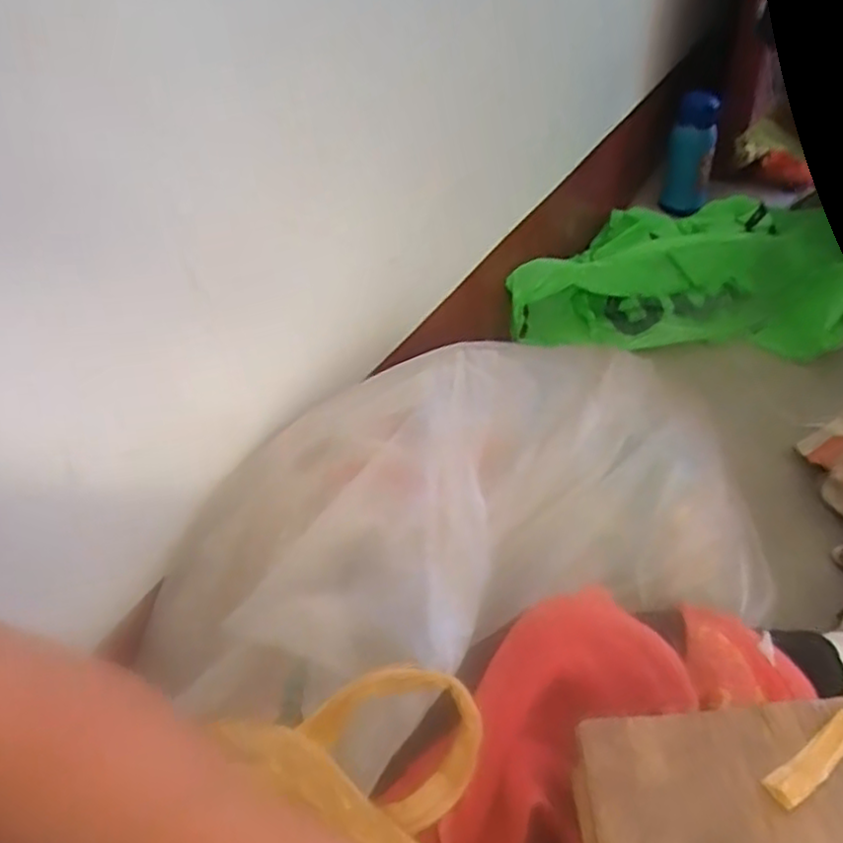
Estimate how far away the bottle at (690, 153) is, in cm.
129.6
